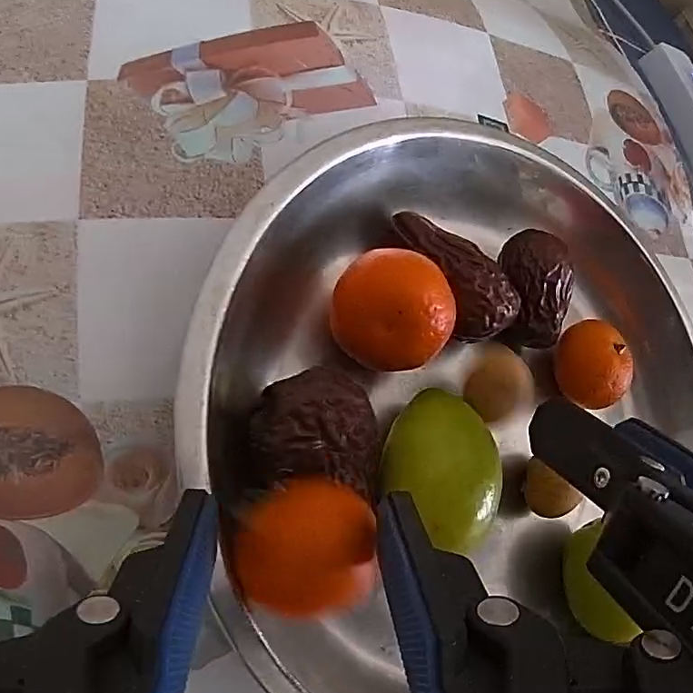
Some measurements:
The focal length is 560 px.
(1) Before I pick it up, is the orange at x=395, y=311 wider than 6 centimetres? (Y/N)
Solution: N
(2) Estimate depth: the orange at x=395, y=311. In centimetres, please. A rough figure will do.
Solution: 17 centimetres
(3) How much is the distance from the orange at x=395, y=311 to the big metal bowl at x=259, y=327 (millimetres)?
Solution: 42 millimetres
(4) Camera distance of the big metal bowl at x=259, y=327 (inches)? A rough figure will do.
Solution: 7 inches
